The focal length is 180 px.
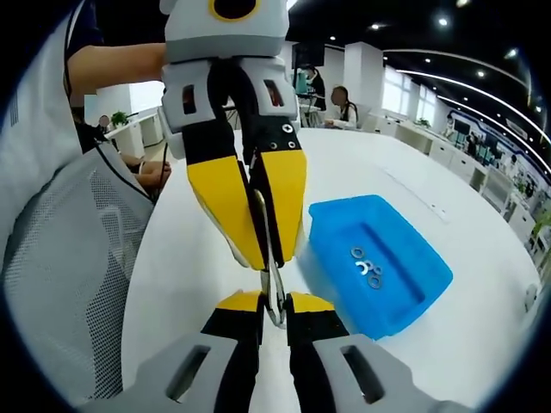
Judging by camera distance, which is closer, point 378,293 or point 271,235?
point 271,235

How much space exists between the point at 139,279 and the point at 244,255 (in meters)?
0.199

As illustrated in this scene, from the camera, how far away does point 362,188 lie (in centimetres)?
36.6

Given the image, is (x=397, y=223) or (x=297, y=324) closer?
(x=297, y=324)

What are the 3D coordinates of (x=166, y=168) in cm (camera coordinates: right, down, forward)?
(-53.2, -20.6, 74.9)

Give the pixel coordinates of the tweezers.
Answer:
(273, 289)

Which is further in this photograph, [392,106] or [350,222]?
[392,106]

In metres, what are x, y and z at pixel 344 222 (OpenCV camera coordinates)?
(0.097, 0.016, 0.247)

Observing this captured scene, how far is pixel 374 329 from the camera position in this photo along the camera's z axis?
114 millimetres

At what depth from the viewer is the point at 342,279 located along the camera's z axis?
6.47 inches

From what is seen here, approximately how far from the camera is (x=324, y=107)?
2.085 meters

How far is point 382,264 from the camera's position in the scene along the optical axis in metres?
0.202

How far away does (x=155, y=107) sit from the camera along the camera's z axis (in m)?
3.067

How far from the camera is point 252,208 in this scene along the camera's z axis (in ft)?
0.234

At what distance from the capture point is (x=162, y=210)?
0.278 metres

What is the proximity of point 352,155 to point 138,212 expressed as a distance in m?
0.603

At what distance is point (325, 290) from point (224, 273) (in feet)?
0.376

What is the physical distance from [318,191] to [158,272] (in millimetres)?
299
